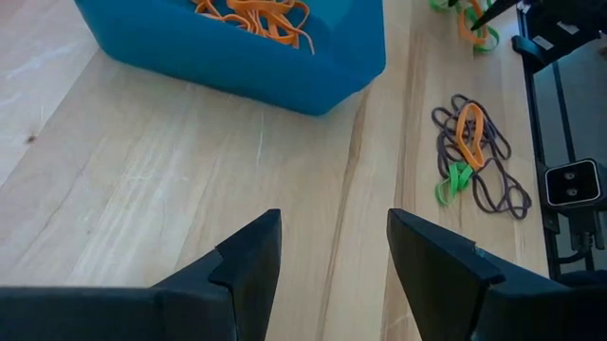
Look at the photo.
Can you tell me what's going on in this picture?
Black gripper fingers hover over a light wooden surface with a blue container of orange rubber bands at the top, a small pile of dark, orange and green bands on the right, and part of another black device at the right edge that seems to hold more bands.

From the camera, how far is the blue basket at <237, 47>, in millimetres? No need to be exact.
Around 173 mm

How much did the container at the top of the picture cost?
The photo doesn't show what the container cost, so I can't tell.

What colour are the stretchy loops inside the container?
Orange.

